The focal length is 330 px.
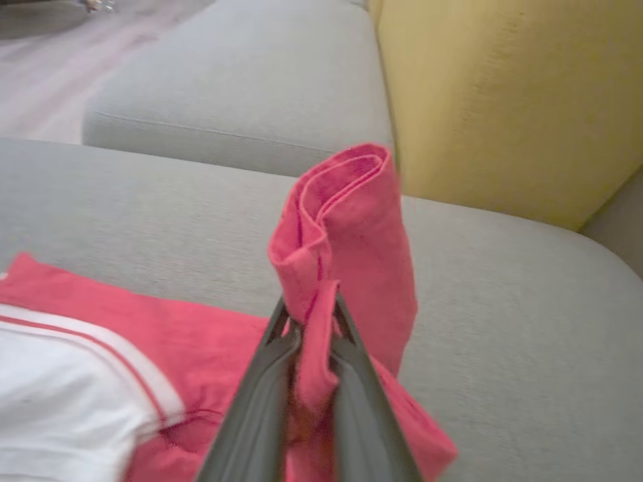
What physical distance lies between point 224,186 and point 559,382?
37.3cm

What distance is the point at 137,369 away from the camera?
0.185 metres

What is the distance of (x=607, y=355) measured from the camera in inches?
11.65

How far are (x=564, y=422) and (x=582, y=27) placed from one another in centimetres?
41.0

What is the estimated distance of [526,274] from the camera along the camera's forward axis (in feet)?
1.168

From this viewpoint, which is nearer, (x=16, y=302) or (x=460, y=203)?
(x=16, y=302)

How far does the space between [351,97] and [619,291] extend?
53.3 cm

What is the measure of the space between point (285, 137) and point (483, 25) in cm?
30.6

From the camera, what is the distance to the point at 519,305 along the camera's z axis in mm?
319

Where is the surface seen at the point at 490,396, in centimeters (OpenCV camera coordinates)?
(12.9, 11.9, 24.6)

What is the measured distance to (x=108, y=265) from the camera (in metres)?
0.270

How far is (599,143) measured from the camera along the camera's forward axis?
460 millimetres

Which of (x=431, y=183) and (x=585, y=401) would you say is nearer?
(x=585, y=401)

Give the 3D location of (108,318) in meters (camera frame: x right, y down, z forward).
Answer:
(-0.142, 0.052, 0.211)

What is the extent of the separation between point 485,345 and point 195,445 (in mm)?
236

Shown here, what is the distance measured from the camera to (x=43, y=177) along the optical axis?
0.345 metres

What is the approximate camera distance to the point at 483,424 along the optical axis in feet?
0.756

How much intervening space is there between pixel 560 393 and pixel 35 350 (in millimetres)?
375

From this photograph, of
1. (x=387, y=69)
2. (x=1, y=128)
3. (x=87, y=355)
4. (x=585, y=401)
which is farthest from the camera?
(x=1, y=128)

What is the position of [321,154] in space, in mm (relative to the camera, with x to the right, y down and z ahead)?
(0, -143, 563)

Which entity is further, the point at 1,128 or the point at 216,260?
the point at 1,128

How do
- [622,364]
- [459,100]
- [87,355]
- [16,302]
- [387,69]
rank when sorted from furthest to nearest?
[387,69]
[459,100]
[622,364]
[16,302]
[87,355]

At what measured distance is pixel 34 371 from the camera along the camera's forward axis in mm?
171
